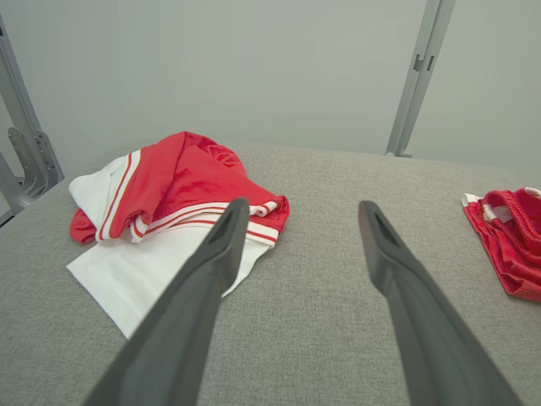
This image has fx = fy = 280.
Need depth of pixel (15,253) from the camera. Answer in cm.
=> Approx. 26 centimeters.
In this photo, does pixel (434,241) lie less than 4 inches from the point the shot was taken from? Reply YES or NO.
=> NO.
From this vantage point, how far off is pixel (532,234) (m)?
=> Approx. 0.23 meters.
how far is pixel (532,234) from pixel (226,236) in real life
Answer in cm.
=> Approx. 30 centimeters.
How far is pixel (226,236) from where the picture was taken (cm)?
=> Approx. 8 centimeters.
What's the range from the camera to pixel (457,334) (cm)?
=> Approx. 5 centimeters.
